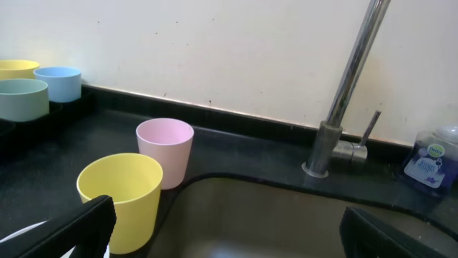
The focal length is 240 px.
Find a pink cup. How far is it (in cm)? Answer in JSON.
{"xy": [164, 133], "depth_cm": 35.1}
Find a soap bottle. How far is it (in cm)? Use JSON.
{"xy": [428, 172], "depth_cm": 41.2}
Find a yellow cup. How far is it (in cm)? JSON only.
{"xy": [123, 175], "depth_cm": 26.3}
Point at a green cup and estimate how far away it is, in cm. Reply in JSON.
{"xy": [24, 101], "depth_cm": 35.2}
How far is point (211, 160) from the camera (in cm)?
40.8
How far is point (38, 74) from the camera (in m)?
0.418
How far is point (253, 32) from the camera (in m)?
0.438
